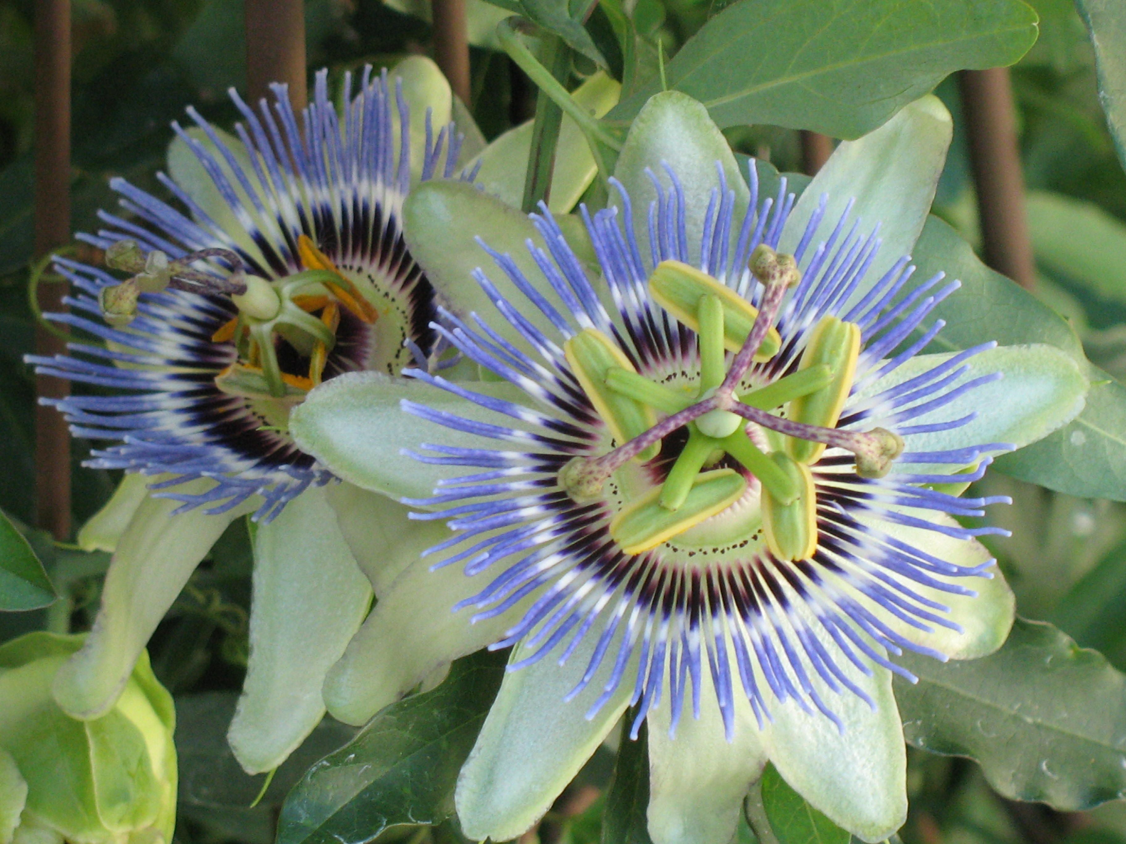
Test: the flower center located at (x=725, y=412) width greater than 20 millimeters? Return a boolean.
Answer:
true
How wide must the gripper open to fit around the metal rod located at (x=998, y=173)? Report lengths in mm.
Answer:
7 millimeters
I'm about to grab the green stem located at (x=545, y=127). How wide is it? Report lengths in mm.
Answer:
3 millimeters
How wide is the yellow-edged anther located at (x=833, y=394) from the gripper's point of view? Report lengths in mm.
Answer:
6 millimeters
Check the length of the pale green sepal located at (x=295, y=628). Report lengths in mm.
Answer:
34 millimeters
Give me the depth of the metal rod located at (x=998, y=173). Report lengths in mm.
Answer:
290 millimeters
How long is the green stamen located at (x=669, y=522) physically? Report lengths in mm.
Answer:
15 millimeters
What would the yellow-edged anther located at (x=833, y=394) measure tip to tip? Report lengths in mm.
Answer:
16 millimeters
